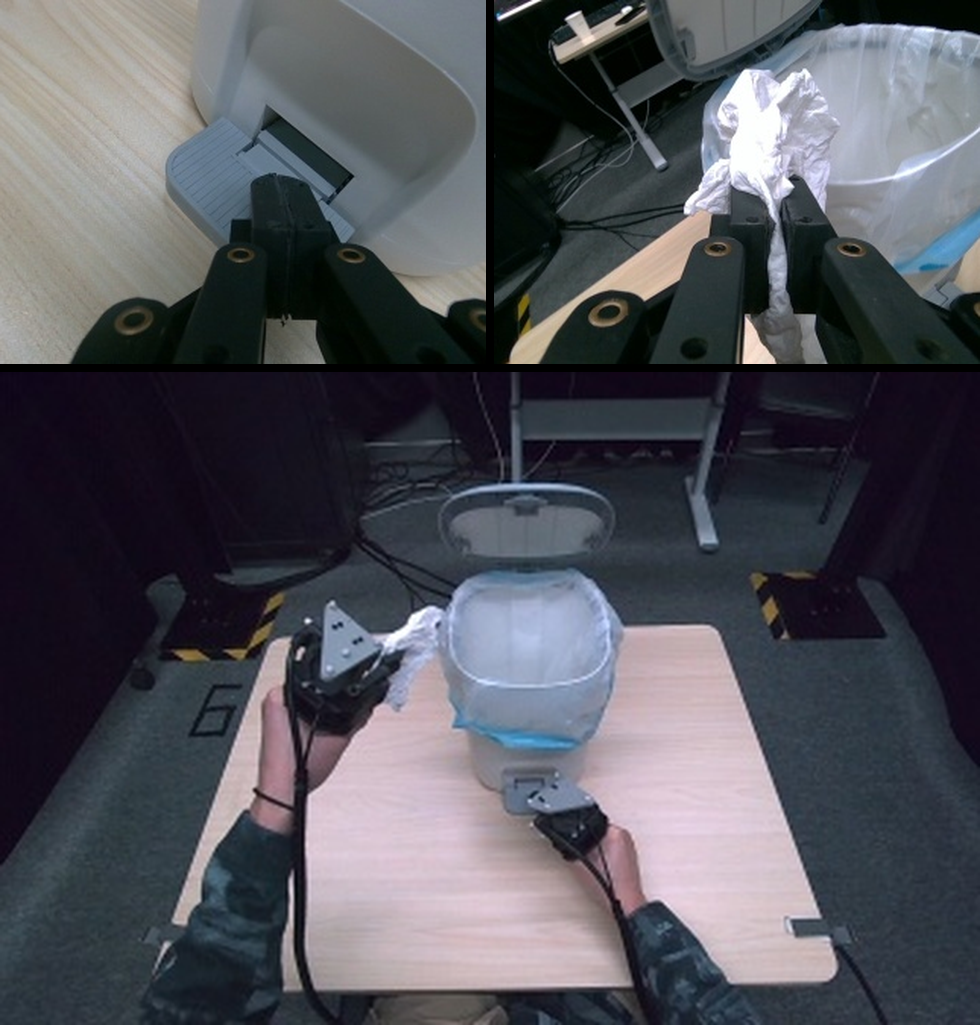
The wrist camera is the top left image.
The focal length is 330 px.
Q1. Camera-wise, pixel 204,117 or the grey ribbed pedal at 210,170, which is closer?
A1. The grey ribbed pedal at 210,170.

Q2. I'm wondering how far the grey ribbed pedal at 210,170 is from pixel 14,184. [cm]
A2. 6.6 cm.

Q3. Work out how far pixel 41,80 is from pixel 133,41. [cm]
A3. 5.3 cm.

Q4. how much deeper in the frame is pixel 133,41 than pixel 41,80
[cm]
A4. 3.3 cm.

Q5. Now determine: pixel 325,202 or pixel 365,15, which is farther from the camera?
A5. Pixel 325,202.

Q6. What's the camera's distance to pixel 76,214 (cm)?
A6. 11.1 cm.

